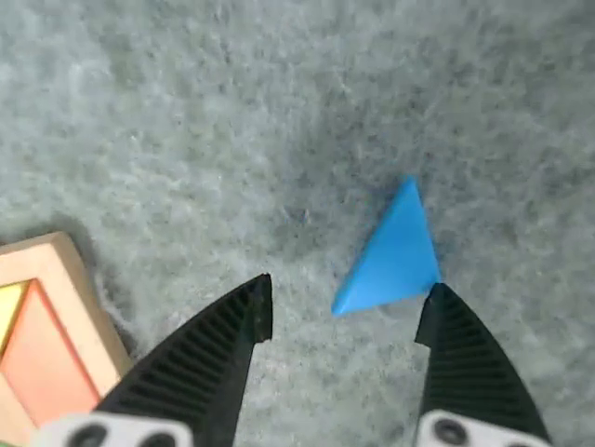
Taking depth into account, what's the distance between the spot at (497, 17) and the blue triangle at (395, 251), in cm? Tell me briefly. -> 6.6 cm
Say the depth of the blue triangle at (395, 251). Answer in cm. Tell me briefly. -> 12.3 cm from the camera.
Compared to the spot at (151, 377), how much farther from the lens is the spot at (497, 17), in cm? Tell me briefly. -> It's 2.1 cm farther away.
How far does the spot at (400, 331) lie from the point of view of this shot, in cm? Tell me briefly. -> Its depth is about 14.0 cm.
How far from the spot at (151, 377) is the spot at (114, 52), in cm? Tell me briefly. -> The distance is about 8.3 cm.
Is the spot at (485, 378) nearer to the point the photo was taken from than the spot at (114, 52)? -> Yes
